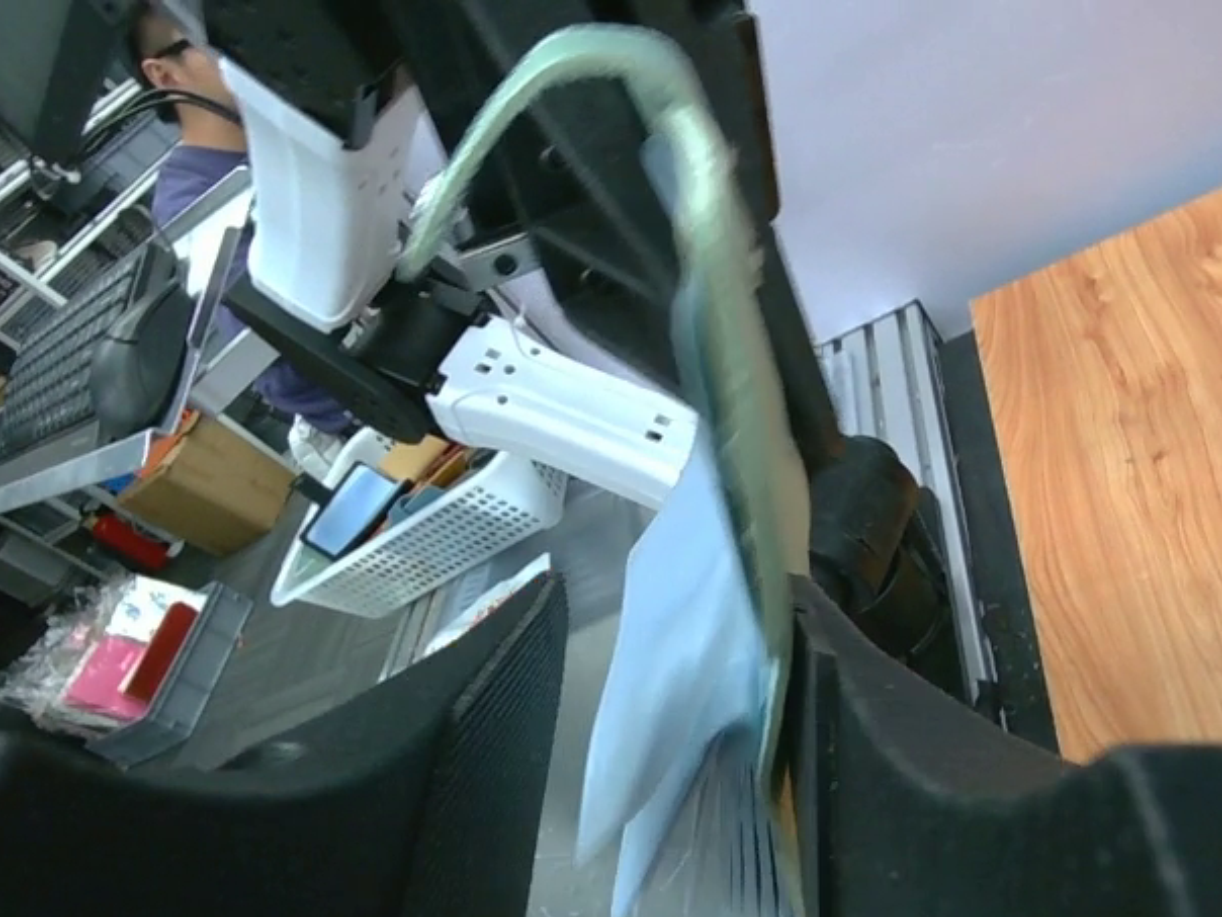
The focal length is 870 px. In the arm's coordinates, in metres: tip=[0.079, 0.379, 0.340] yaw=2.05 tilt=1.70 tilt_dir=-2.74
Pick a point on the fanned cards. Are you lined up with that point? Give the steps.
Fanned cards: at (678, 648)
Spot straight below the gripper: (673, 595)
Offset right in the image ~ 0.002 m
Offset up in the image ~ -0.012 m
Image right, in the arm's axes = (cos(yaw), sin(yaw)) = (cos(2.05), sin(2.05)) = (-0.461, 0.887)
Image up, in the arm's axes = (-sin(yaw), cos(yaw)) = (-0.887, -0.461)
Move = offset right * image right + offset up * image up = 0.002 * (-0.461, 0.887) + (-0.012) * (-0.887, -0.461) = (0.010, 0.007) m
Goal = tip + move = (0.079, 0.379) + (0.010, 0.007) = (0.089, 0.386) m
Length of the move = sqrt(0.010**2 + 0.007**2) = 0.012 m
Lined up (within 0.02 m)? 0.012 < 0.02, so yes
